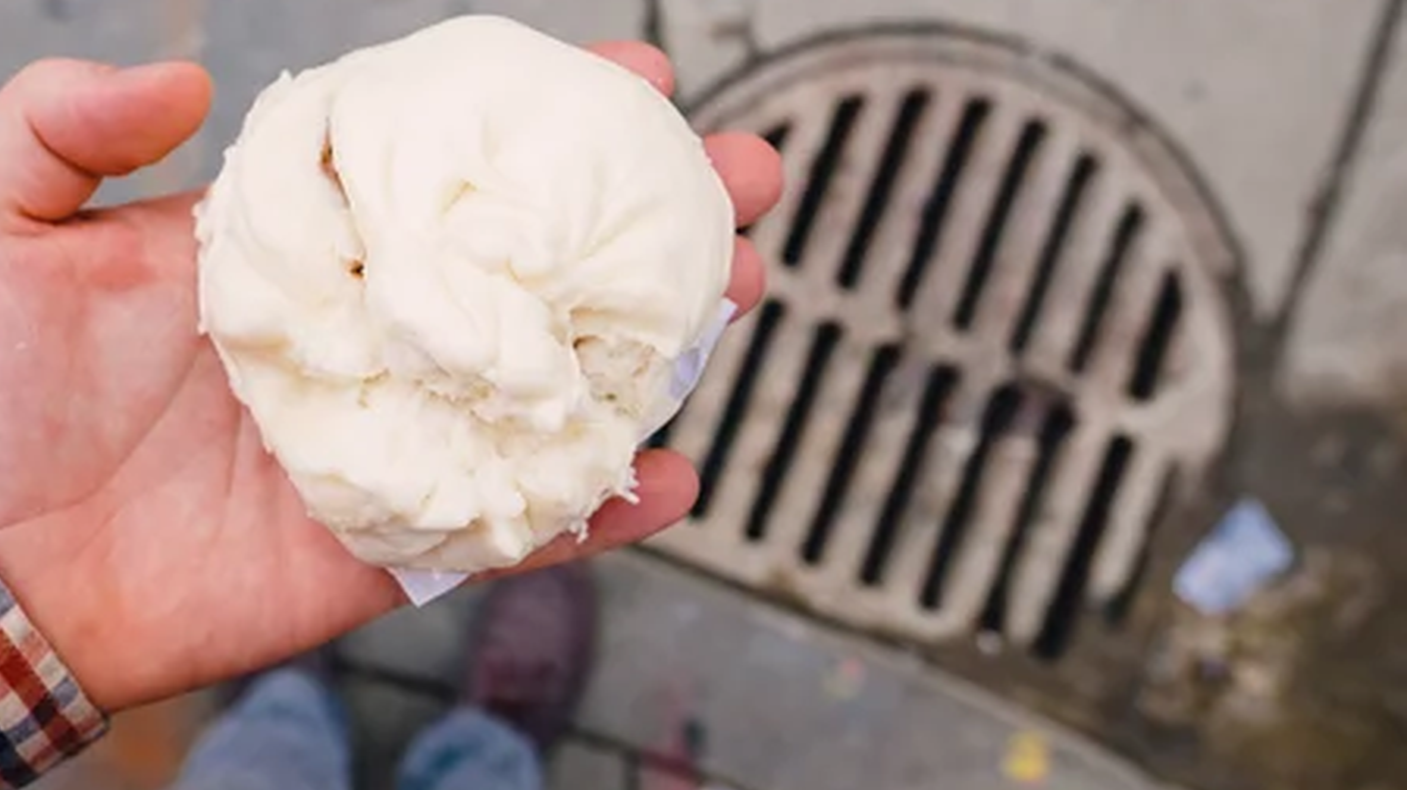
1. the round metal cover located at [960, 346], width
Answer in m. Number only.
0.57
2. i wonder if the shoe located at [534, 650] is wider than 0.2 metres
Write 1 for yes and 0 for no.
0
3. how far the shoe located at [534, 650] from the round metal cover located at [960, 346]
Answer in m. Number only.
0.49
